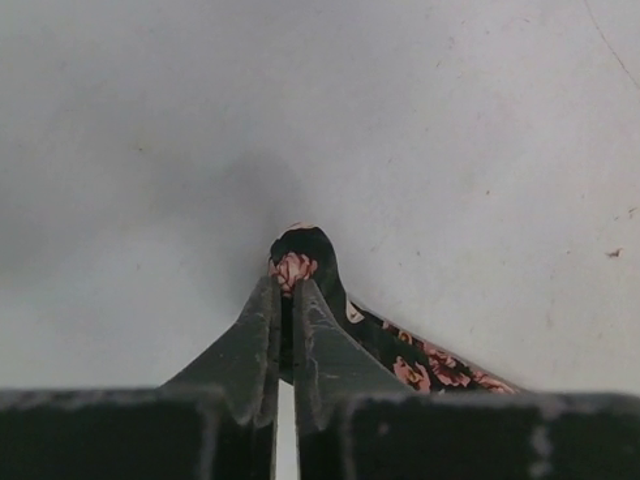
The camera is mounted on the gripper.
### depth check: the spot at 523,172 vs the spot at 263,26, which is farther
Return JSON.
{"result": "spot at 523,172"}

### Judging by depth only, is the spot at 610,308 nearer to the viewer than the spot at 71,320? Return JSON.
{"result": false}

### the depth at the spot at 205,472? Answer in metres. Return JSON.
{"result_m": 0.038}

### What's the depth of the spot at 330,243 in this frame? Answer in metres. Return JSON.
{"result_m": 0.187}

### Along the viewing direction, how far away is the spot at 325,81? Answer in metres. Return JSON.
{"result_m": 0.182}

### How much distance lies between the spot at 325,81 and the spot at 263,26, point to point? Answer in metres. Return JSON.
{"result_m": 0.026}

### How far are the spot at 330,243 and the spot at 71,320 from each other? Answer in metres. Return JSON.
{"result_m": 0.083}

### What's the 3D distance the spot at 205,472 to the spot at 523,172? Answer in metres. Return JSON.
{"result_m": 0.206}

